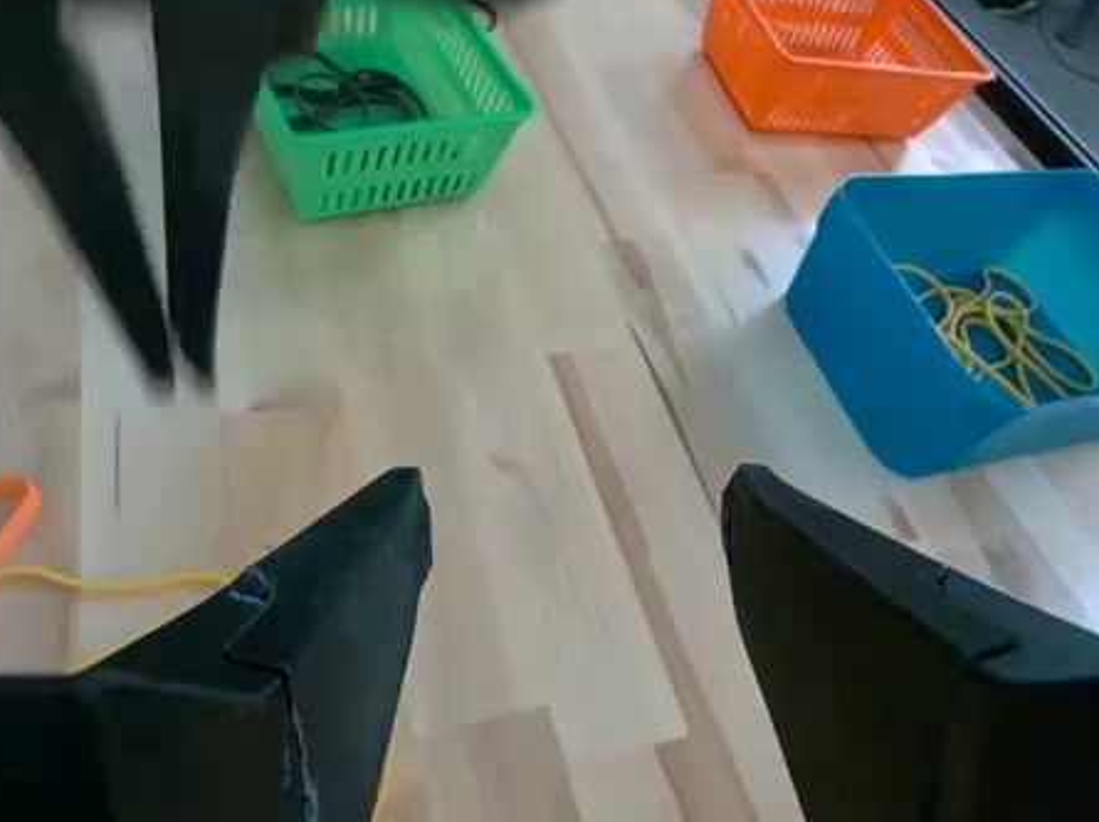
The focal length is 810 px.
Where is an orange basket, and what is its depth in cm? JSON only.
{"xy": [831, 20], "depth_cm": 53.9}
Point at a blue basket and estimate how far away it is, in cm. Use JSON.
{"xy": [1050, 225], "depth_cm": 42.8}
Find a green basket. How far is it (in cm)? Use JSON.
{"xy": [381, 166], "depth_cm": 33.4}
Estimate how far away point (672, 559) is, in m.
0.297
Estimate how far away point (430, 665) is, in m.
0.254
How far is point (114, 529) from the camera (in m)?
0.256
